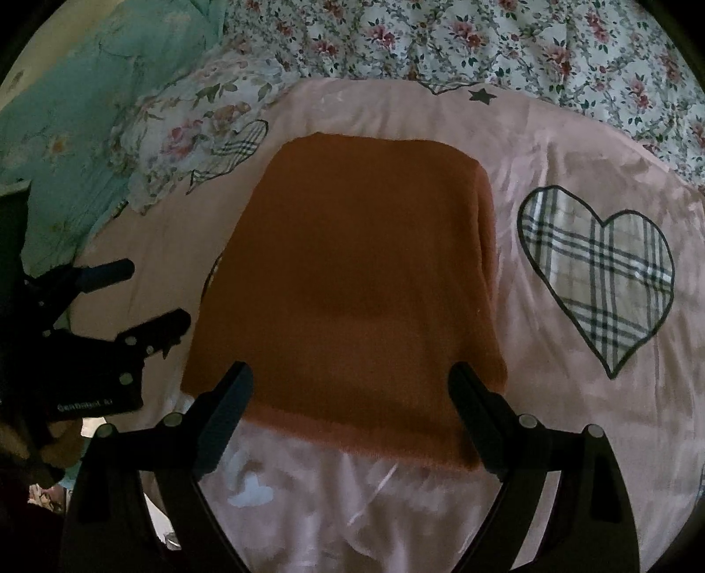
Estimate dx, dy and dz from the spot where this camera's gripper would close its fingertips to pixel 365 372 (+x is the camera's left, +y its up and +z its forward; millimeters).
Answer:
(-8, -11, 31)

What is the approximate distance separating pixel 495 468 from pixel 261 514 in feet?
0.587

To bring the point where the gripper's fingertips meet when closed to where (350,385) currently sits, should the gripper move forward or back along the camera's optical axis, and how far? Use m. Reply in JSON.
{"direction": "forward", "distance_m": 0.029}

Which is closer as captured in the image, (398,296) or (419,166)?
(398,296)

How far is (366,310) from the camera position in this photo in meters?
0.177

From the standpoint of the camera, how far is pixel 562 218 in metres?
0.208

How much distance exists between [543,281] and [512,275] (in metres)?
0.030

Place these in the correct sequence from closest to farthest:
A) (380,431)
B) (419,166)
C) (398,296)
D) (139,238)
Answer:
1. (380,431)
2. (398,296)
3. (419,166)
4. (139,238)

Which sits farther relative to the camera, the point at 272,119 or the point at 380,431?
the point at 272,119

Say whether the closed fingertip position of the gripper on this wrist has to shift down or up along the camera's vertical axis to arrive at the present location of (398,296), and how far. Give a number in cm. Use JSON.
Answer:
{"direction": "up", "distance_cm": 3.4}

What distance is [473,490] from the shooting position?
0.129m

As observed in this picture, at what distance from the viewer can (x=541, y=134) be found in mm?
237

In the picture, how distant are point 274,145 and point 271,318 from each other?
1.000 ft

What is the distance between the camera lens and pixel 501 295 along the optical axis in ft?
0.650

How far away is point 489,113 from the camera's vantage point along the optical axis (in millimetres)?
265

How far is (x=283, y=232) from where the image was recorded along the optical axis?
8.50 inches

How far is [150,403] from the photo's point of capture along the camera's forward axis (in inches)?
7.49

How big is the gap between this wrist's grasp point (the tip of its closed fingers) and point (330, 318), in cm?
5.6

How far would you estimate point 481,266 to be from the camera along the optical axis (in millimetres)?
173

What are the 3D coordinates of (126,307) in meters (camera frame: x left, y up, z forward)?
(0.269, -0.017, 0.247)

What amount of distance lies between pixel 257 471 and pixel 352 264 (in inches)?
6.82

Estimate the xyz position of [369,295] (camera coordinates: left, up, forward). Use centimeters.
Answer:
(-1.3, -0.2, 18.0)

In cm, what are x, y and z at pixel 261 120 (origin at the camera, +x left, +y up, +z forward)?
(16.4, 31.6, 40.9)

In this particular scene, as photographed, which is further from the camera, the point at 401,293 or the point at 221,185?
the point at 221,185

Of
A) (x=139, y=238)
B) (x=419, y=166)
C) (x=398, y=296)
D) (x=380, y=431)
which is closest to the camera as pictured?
(x=380, y=431)

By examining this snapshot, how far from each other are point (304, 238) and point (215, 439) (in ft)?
0.544

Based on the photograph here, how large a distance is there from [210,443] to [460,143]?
1.130 feet
